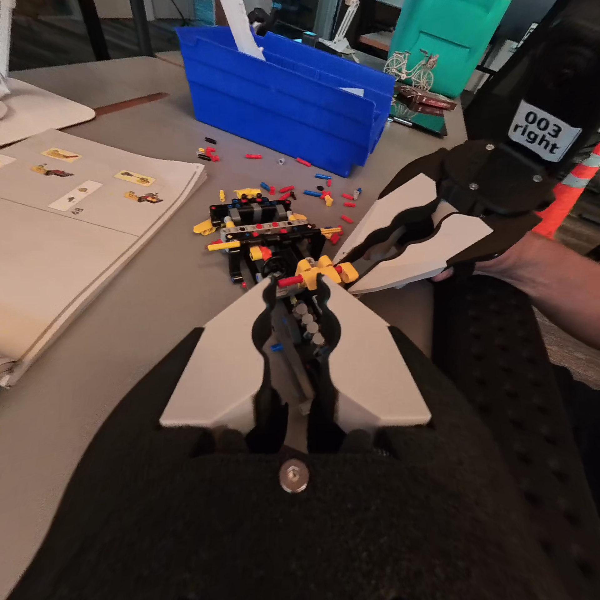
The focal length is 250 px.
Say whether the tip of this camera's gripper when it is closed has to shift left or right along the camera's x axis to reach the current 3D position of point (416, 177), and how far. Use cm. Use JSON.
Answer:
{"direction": "right", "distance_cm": 8.6}

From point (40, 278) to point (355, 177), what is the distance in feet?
1.291

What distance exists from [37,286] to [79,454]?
0.410 feet

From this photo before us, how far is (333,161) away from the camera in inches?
14.83

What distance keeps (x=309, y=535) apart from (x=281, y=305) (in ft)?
0.507

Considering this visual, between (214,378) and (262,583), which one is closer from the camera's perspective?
(262,583)

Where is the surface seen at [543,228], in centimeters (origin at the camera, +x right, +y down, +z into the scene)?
(162.9, -47.9, 168.3)

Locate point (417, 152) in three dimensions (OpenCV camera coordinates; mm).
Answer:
(249, -312, 534)

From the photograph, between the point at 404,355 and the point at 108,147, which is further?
the point at 108,147

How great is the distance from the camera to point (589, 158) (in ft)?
4.490

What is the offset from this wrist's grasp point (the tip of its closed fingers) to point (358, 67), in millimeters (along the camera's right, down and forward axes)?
(101, -390, 285)

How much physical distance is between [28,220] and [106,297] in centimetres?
10.9

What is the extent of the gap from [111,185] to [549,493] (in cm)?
43.7

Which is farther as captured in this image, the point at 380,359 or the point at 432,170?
the point at 432,170

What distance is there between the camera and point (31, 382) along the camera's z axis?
0.149 m

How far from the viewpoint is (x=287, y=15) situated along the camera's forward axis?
15.200ft

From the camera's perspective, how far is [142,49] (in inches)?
21.54

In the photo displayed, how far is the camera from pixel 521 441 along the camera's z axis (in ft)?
0.548

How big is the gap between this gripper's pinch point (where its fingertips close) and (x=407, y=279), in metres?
0.072

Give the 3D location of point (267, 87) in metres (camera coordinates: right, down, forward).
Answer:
(-0.043, -0.282, 0.334)

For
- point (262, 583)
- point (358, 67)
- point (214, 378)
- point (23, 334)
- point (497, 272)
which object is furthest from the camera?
point (358, 67)

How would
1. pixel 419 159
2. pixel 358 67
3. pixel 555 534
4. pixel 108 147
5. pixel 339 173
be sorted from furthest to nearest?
pixel 358 67 > pixel 339 173 > pixel 108 147 > pixel 419 159 > pixel 555 534

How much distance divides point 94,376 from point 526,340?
1.105 ft

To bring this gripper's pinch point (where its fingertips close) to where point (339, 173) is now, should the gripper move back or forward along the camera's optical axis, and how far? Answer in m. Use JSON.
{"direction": "forward", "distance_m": 0.236}

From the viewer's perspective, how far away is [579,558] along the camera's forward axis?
13.3 centimetres

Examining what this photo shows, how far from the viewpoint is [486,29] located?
0.842 metres

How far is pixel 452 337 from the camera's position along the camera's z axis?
216 mm
